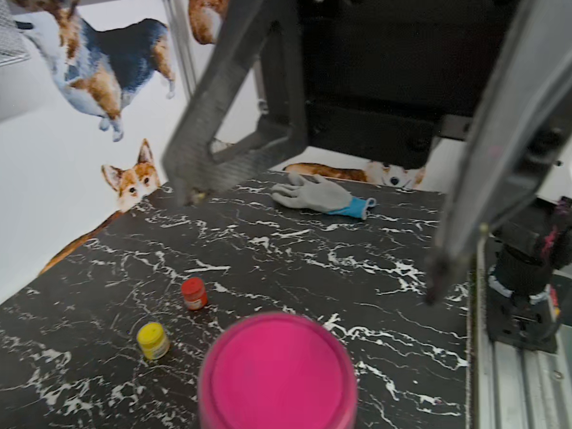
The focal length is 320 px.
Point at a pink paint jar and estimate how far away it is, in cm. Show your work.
Location: (277, 376)
Edges: (199, 417), (354, 417)
Apparent span = 354 - 199 = 155 px
True span ≈ 2.9 cm
Distance from the camera = focal length * true span / apparent span = 320 * 2.9 / 155 = 6.0 cm
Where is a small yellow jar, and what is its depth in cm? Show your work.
Location: (152, 338)
Edges: (145, 325), (160, 356)
Apparent span = sqrt((160 - 145)^2 + (356 - 325)^2) = 34 px
True span ≈ 4.4 cm
Distance from the camera = focal length * true span / apparent span = 320 * 4.4 / 34 = 41.4 cm
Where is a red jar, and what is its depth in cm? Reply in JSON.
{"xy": [191, 288], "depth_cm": 47.9}
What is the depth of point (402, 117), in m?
0.112
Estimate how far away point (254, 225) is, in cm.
64.9
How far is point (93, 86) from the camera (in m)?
0.677
